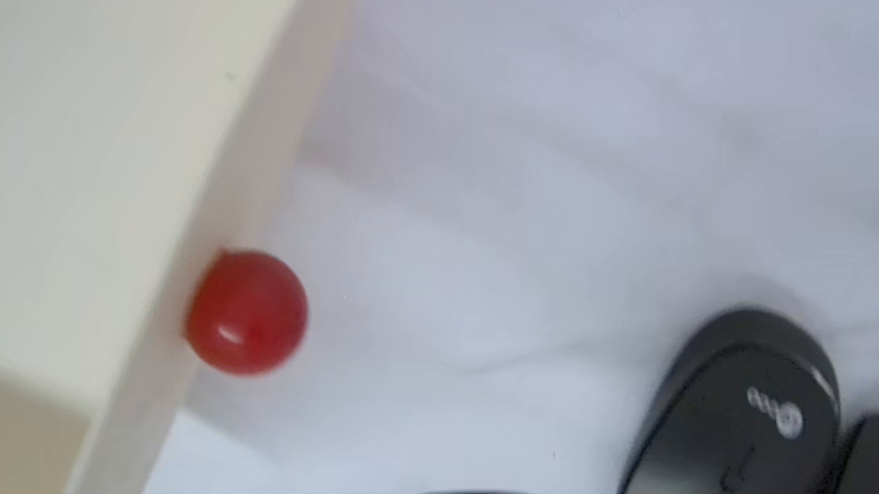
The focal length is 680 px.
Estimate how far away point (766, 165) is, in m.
0.267
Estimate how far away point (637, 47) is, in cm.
26.8
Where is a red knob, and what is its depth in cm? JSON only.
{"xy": [250, 303], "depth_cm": 17.2}
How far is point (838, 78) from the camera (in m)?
0.269
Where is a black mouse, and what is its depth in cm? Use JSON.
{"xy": [741, 425], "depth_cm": 23.2}
